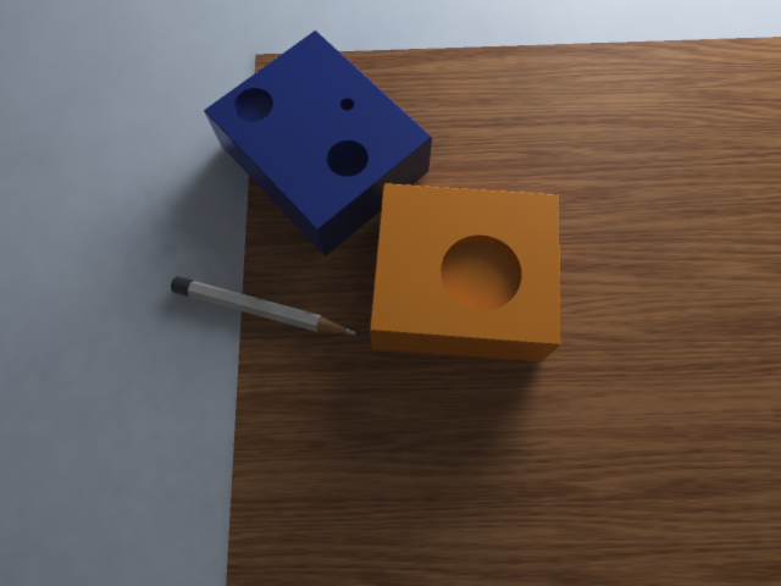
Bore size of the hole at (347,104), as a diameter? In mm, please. 8 mm
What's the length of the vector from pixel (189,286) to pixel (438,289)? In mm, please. 147 mm
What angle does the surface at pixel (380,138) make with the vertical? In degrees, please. 90 degrees
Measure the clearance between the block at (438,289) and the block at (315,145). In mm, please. 4 mm
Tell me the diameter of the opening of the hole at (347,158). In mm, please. 24 mm
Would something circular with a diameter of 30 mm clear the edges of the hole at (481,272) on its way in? Yes
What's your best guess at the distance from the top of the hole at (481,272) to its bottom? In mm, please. 8 mm
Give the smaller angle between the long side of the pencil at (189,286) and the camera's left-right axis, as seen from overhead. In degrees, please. 16 degrees
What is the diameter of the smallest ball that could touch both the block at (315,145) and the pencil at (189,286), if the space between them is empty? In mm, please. 37 mm
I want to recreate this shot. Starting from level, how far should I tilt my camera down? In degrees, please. 71 degrees
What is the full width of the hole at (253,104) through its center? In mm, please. 24 mm
